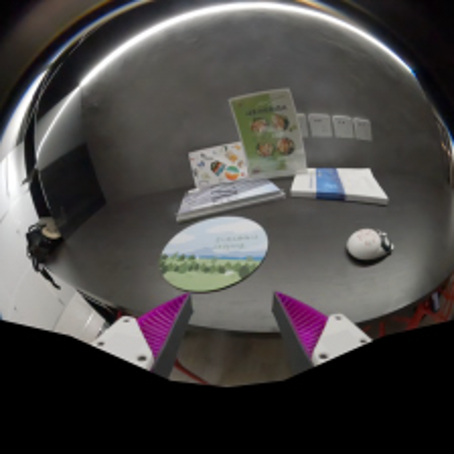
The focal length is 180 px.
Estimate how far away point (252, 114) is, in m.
0.501
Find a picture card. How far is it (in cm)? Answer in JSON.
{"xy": [264, 122], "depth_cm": 50.7}
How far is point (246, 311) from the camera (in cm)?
21.1
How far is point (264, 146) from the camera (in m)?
0.555
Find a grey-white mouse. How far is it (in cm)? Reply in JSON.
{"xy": [367, 244], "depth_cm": 20.7}
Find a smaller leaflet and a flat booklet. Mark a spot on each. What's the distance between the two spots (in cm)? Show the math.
Smaller leaflet: pixel (219, 165), depth ≈ 65.6 cm
Flat booklet: pixel (228, 199), depth ≈ 50.7 cm
Difference across the image ≈ 16.2 cm
Depth difference = 65.6 - 50.7 = 14.9 cm
Total distance = √(difference across the image² + depth difference²) = √(16.2² + 14.9²) = 22.0 cm
